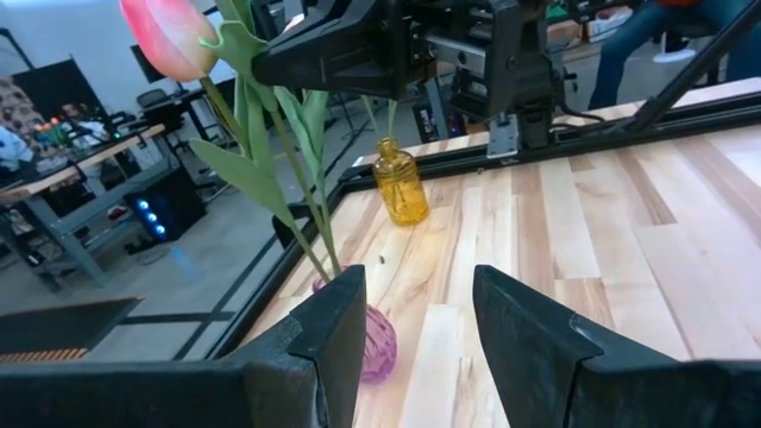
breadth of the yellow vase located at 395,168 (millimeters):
62
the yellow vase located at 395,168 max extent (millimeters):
134
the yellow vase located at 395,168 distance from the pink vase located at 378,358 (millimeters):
295
